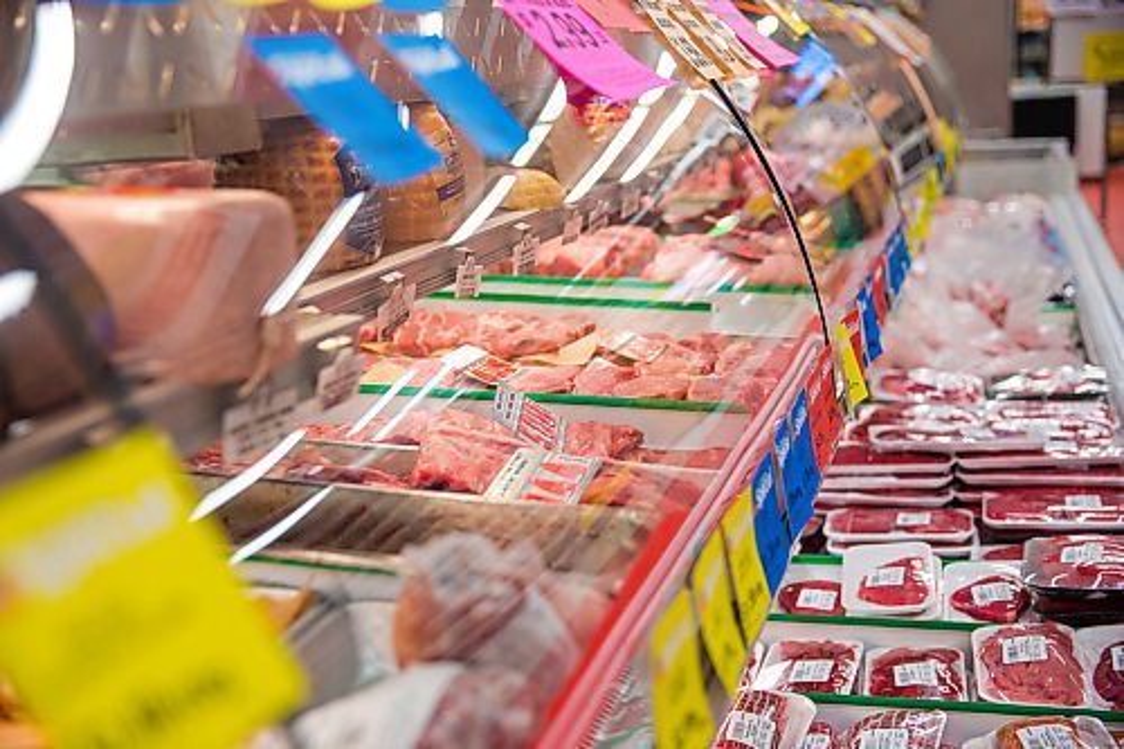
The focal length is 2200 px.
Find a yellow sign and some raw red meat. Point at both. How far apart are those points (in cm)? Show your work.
Yellow sign: pixel (718, 612), depth: about 180.1 cm
Raw red meat: pixel (1030, 666), depth: about 272.9 cm
Gap in the image plane: about 48.4 cm
Depth gap = 272.9 - 180.1 = 92.8 cm
Total distance = sqrt(gap in the image plane^2 + depth gap^2) = sqrt(48.4^2 + 92.8^2) = 104.7 cm
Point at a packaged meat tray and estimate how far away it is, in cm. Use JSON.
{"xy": [898, 525], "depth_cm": 334.1}
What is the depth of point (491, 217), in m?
2.39
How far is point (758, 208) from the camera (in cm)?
323.0
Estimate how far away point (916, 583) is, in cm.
303.8
